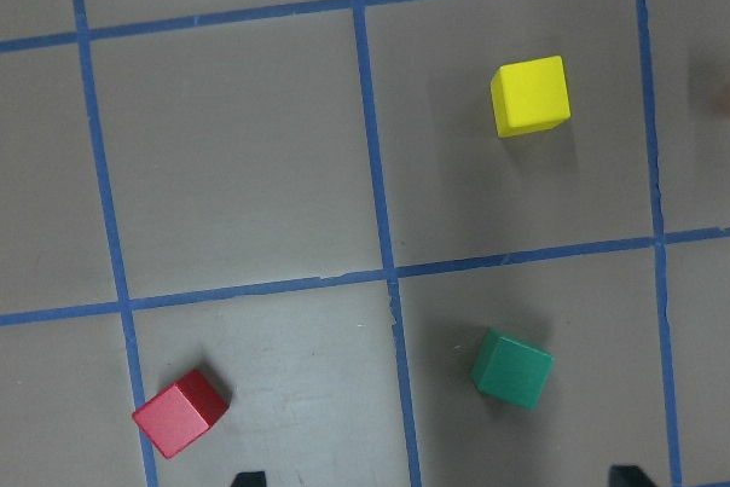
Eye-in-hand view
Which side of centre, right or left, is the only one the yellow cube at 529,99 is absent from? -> left
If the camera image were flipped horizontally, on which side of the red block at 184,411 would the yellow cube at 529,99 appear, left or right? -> left
